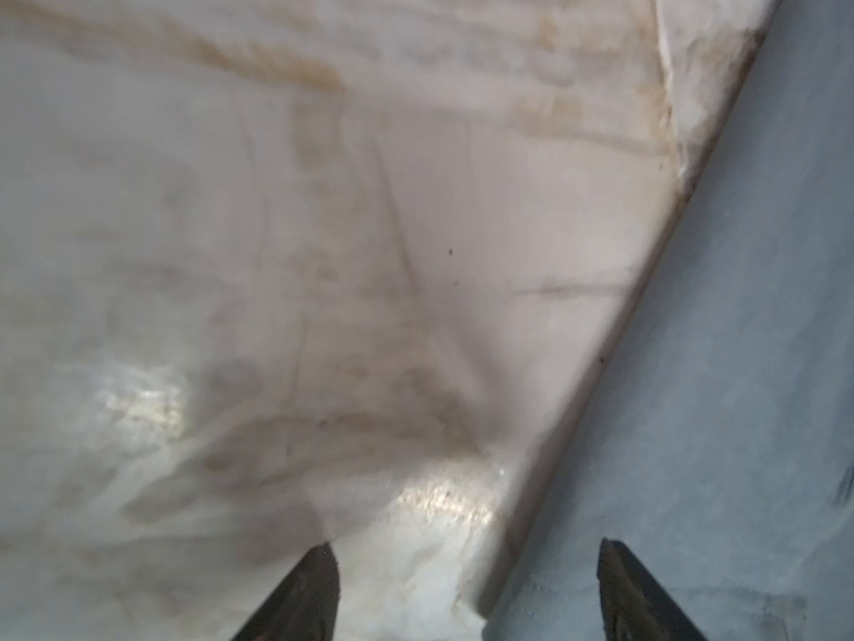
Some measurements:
<question>What distance is the grey cloth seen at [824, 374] from the robot's fingertips in centimeters?</question>
<answer>About 13.5 centimetres.</answer>
